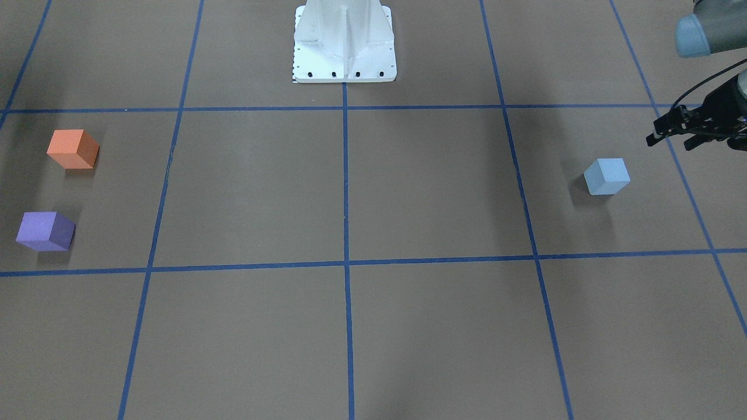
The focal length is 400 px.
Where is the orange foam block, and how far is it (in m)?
(70, 149), 0.842 m
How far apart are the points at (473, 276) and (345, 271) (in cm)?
26.6
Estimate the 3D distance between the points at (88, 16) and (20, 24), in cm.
16.6
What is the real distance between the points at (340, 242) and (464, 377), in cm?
35.5
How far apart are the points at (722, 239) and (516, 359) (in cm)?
55.9
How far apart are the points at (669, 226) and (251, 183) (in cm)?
93.9
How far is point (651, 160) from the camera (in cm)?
97.5
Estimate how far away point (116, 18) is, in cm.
107.4
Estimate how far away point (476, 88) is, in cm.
104.6
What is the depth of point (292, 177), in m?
0.916
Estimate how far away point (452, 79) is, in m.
1.054
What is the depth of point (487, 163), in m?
0.953
